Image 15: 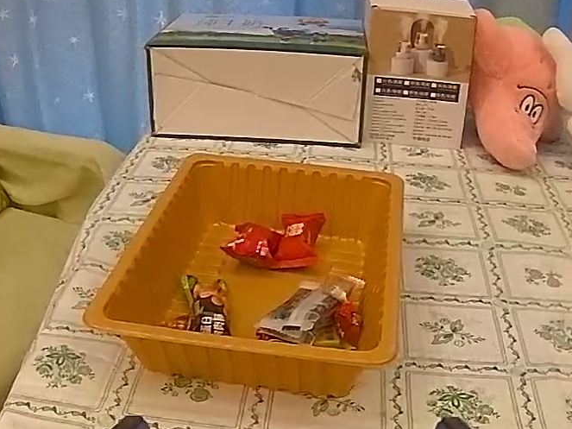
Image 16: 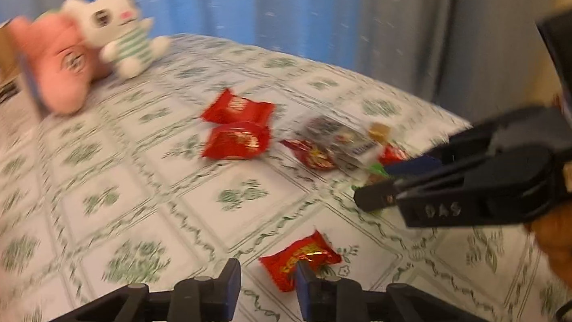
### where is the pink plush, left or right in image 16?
left

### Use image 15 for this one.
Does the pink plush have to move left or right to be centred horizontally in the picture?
left

